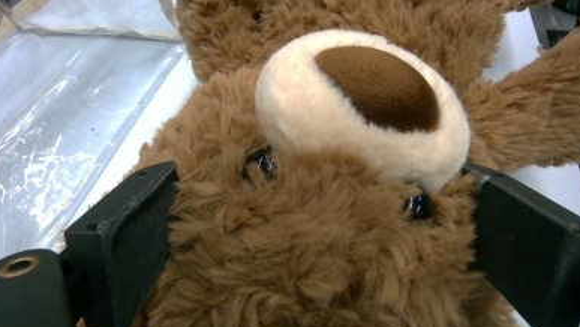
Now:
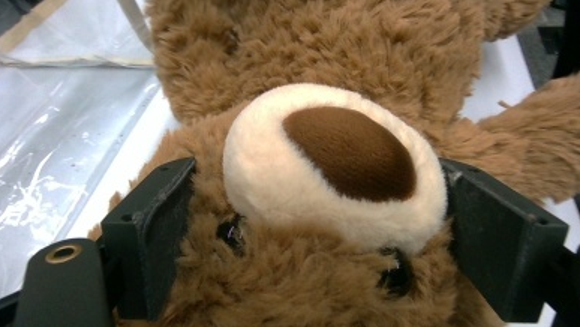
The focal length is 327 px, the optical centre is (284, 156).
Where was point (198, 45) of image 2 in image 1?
[229, 12]
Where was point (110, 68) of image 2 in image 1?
[130, 38]
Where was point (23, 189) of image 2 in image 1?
[42, 151]
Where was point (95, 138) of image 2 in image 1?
[115, 105]
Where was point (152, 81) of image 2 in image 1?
[171, 54]
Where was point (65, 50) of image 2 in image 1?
[84, 18]
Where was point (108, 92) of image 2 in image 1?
[128, 61]
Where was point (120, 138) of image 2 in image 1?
[140, 107]
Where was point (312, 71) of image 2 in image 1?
hidden
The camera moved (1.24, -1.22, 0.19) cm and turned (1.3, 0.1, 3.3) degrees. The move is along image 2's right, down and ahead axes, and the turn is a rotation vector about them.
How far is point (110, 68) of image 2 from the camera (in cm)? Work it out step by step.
In image 1: (130, 38)
Lens distortion: small
Corrected for the turn = (130, 38) rotated by (-1.3, -0.1, -3.3) degrees = (124, 55)
Disparity in x = 124 - 110 = 14 px
Pixels from centre = 124 - 284 = -160 px
Depth = (focal length * move right - pixels from centre * move ahead) / disparity = (327 * 1.24 - (-160) * 0.19) / 14 = (405.48 - (-30.4)) / 14 = 435.88 / 14 = 31.1 cm
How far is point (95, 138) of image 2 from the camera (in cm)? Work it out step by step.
In image 1: (115, 105)
Lens distortion: small
Corrected for the turn = (115, 105) rotated by (-1.3, -0.1, -3.3) degrees = (112, 122)
Disparity in x = 112 - 95 = 17 px
Pixels from centre = 112 - 284 = -172 px
Depth = (focal length * move right - pixels from centre * move ahead) / disparity = (327 * 1.24 - (-172) * 0.19) / 17 = (405.48 - (-32.68)) / 17 = 438.16 / 17 = 25.8 cm
